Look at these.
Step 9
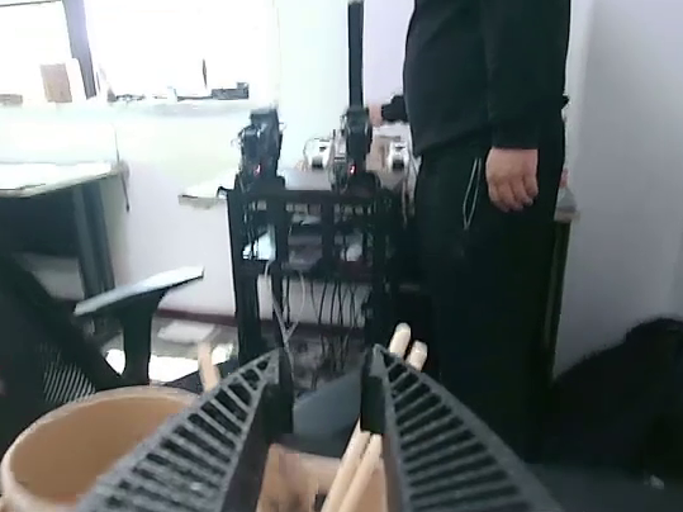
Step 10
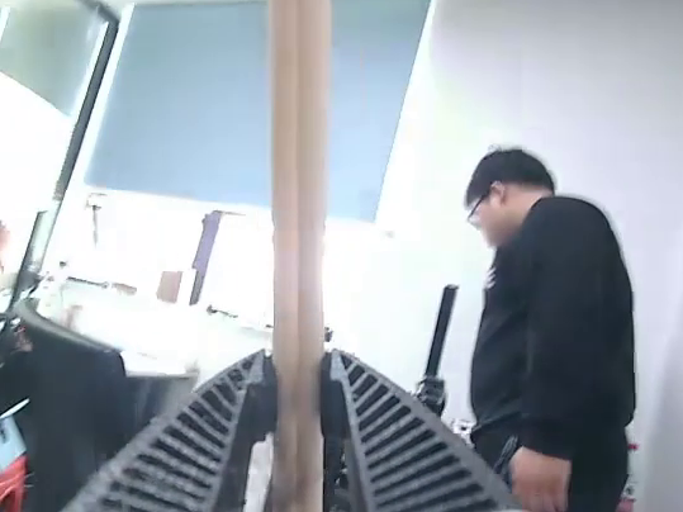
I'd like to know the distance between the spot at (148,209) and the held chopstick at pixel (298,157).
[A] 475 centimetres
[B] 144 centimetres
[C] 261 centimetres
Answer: C
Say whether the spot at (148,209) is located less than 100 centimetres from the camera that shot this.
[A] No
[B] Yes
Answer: A
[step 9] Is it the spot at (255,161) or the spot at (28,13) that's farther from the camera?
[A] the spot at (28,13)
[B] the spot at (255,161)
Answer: A
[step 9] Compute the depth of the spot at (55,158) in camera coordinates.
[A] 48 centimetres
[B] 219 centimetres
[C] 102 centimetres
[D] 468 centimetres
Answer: B
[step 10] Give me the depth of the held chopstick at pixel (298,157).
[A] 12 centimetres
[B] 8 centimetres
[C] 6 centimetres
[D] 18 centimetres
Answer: A
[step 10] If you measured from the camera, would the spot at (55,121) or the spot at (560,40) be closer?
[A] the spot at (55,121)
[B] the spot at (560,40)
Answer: B
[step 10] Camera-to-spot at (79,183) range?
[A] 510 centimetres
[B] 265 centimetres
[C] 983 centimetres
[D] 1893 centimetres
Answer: B
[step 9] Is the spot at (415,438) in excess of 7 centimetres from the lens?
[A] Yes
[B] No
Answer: A
